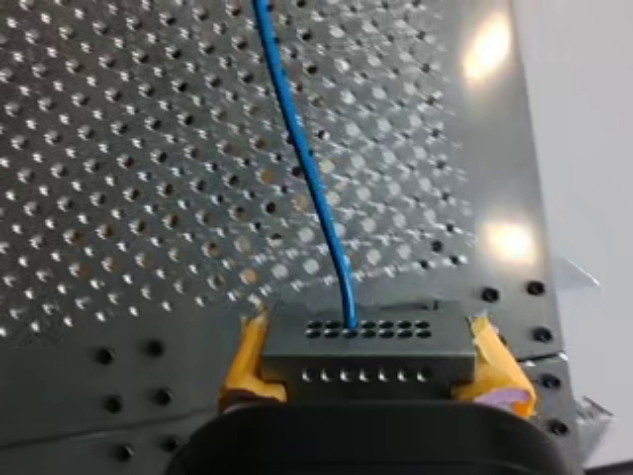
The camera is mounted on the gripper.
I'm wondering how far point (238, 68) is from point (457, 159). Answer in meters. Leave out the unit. 0.146
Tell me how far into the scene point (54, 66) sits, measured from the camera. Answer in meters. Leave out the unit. 0.373
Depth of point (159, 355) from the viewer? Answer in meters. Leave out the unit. 0.374
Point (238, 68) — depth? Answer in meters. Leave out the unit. 0.371
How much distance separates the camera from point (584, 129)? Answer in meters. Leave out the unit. 0.388
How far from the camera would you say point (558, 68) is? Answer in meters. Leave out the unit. 0.386
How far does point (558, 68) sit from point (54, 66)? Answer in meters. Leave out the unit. 0.316
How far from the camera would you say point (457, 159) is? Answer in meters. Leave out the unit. 0.370
